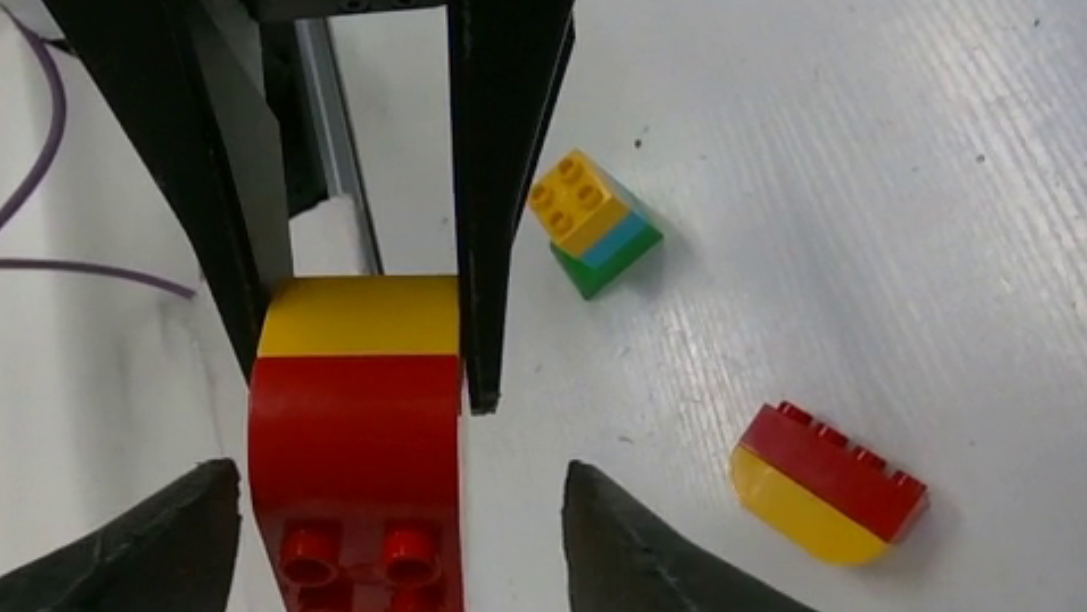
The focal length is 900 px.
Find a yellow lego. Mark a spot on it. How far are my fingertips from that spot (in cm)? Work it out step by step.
Where the fingertips would meet: at (397, 482), depth: about 14.9 cm
Yellow lego: at (576, 203), depth: about 37.7 cm
Forward = object depth - fingertip depth = 37.7 - 14.9 = 22.8 cm
Right of the fingertips: about 6.7 cm
Down from the fingertips: about -8.9 cm
Total distance = sqrt(forward^2 + right^2 + down^2) = sqrt(22.8^2 + 6.7^2 + (-8.9)^2) = 25.4 cm
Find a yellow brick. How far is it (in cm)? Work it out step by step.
Position in the image: (324, 317)
Opposite edges: (267, 316), (458, 316)
Apparent size = 458 - 267 = 191 px
Real size: about 3.1 cm
Distance from the camera = focal length * real size / apparent size = 900 * 3.1 / 191 = 14.6 cm
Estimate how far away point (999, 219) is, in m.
0.334
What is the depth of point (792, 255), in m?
0.377
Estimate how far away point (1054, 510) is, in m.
0.310
